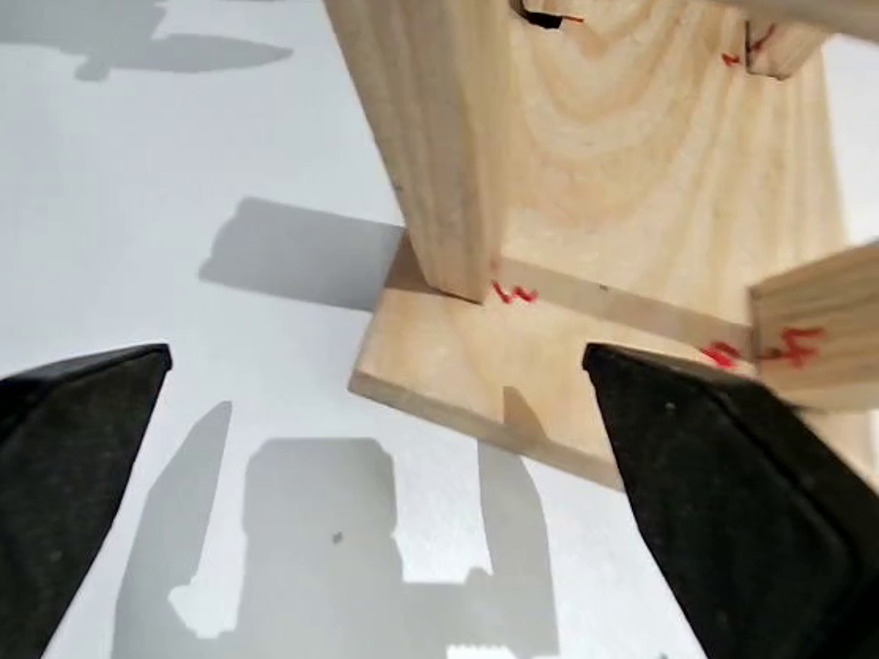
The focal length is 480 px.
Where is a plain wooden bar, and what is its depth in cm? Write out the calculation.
Location: (821, 305)
Edges: (815, 262), (815, 407)
Size in pixels = 407 - 262 = 145 px
Physical size ≈ 4.0 cm
Depth = focal length · physical size / size in pixels = 480 · 4.0 / 145 = 13.2 cm
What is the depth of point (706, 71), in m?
0.20
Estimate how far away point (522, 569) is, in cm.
13.4
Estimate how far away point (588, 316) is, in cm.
14.0
